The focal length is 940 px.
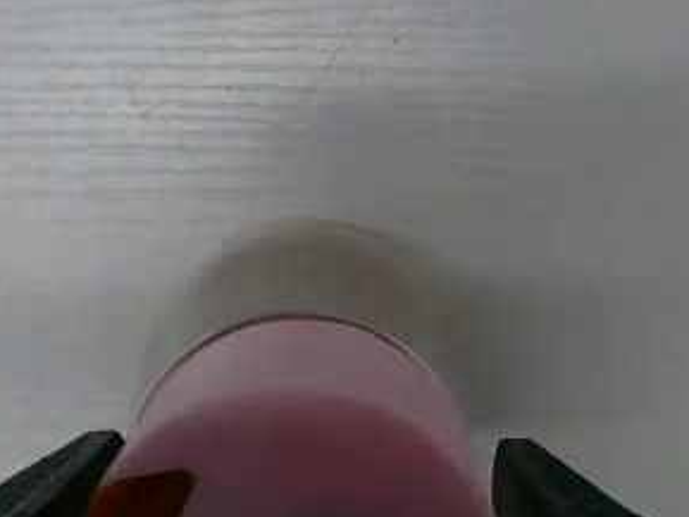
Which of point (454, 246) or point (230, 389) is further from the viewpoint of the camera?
point (454, 246)

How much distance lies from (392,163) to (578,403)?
67mm

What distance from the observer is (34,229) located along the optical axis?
197 mm

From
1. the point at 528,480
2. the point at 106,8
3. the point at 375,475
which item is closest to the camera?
the point at 375,475

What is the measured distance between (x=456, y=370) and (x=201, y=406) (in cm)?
11.1

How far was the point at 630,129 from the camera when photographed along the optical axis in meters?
0.197

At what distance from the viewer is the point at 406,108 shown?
0.196 meters

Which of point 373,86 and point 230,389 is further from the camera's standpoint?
point 373,86

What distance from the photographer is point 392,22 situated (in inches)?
7.64

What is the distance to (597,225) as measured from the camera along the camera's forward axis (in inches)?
7.85

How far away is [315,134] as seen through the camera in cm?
19.6

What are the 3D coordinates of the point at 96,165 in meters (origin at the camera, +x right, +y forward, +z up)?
(-0.051, 0.196, 0.019)

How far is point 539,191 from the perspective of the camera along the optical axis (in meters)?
0.198

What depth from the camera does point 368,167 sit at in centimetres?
19.7

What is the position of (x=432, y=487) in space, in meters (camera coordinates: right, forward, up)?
(0.009, 0.097, -0.024)

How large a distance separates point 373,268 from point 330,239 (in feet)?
0.036

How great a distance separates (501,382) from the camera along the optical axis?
202mm

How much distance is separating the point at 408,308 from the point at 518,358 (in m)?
0.027

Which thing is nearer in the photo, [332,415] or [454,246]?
[332,415]

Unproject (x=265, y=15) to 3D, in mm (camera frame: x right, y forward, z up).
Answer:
(-16, 193, 49)

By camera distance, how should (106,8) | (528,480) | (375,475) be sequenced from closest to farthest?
(375,475), (528,480), (106,8)
